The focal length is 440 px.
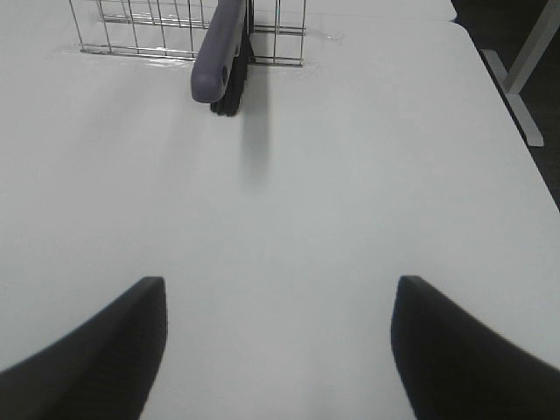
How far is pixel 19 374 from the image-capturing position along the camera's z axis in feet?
0.23

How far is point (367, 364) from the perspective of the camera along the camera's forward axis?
1.133 ft

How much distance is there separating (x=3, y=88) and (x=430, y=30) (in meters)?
0.59

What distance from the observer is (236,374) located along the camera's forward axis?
1.095 ft

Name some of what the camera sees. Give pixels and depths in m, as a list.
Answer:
- brush [217,61]: 0.361 m

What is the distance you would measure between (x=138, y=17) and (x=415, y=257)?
1.694 ft

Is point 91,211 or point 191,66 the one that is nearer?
point 91,211

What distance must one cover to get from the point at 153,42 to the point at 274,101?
0.667ft

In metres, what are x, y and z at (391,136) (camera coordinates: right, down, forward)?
(0.131, -0.068, 0.517)

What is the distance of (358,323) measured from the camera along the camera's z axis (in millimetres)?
366

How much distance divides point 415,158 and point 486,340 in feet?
1.41

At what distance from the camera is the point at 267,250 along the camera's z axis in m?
0.41

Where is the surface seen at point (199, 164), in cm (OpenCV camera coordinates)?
(-8.7, -3.3, 47.0)

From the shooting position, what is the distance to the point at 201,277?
0.38m

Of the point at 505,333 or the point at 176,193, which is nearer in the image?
the point at 505,333

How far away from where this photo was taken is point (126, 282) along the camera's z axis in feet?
1.24

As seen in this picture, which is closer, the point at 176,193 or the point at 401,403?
the point at 401,403

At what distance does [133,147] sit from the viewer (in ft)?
1.57
